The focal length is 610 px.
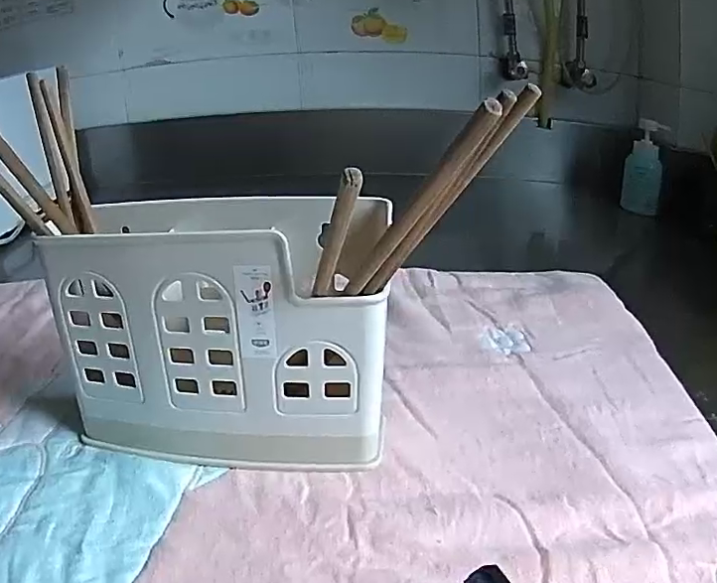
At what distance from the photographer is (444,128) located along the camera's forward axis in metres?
1.101

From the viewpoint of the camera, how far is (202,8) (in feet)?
3.320

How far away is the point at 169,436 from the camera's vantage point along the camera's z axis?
34.2 cm

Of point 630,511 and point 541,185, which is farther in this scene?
point 541,185

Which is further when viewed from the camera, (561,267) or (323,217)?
(561,267)

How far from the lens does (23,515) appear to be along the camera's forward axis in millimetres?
291

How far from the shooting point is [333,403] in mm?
328

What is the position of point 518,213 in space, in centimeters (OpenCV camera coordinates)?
(24.7, -12.4, 91.2)

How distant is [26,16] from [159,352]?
1.018 meters

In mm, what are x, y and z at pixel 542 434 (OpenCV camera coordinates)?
(122, 87, 378)

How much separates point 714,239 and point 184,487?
0.902 m

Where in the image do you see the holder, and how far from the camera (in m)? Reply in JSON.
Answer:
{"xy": [221, 351], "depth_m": 0.316}

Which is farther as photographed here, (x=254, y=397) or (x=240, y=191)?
(x=240, y=191)

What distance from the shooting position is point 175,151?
1.097m

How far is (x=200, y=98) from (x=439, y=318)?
0.759m

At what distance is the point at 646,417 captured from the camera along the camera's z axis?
1.313 feet

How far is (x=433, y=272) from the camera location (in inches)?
24.25

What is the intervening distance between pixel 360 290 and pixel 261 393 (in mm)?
79
